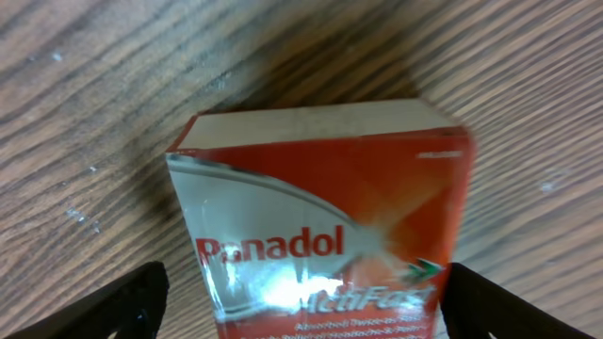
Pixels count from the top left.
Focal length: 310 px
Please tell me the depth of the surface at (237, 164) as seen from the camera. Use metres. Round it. The camera sees the surface at (237, 164) at a depth of 0.07 metres.
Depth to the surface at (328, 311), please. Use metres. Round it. The camera sees the surface at (328, 311) at a depth of 0.09 metres.
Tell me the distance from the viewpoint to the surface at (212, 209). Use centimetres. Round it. From where the picture was taken, the surface at (212, 209) is about 7 centimetres away.
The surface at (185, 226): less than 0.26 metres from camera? yes
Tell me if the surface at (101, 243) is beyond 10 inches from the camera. no
